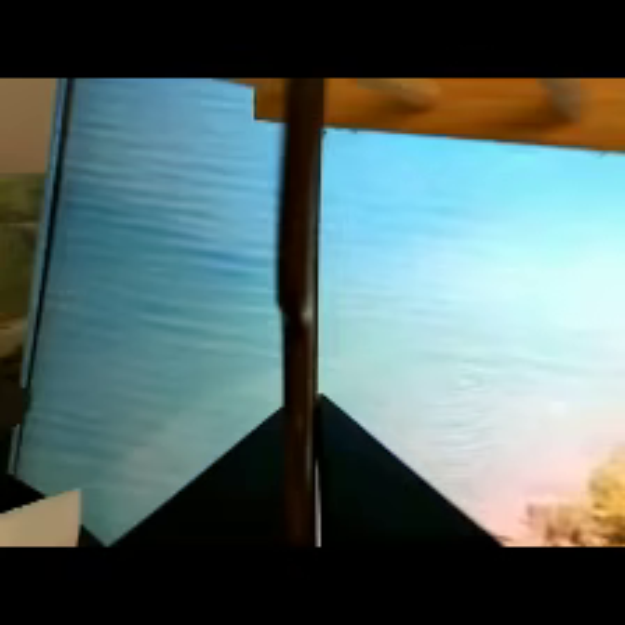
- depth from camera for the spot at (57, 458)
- Looking through the camera, the spot at (57, 458) is about 246 mm away.
